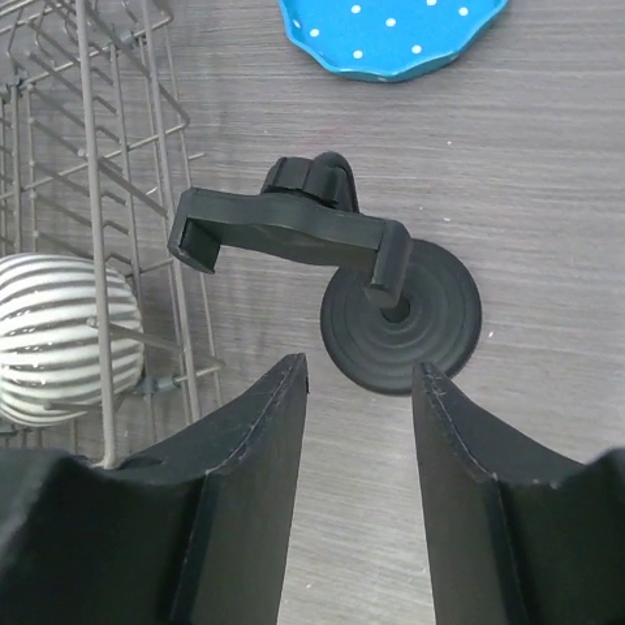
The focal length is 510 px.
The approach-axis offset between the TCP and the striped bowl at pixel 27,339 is 7.2 centimeters.
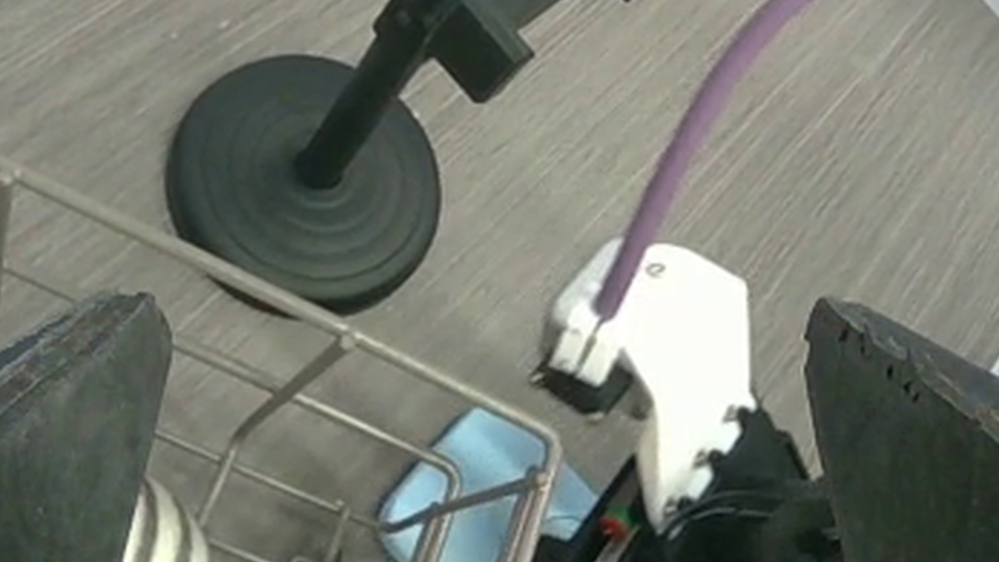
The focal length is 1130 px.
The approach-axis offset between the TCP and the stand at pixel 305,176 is 20.2 centimeters.
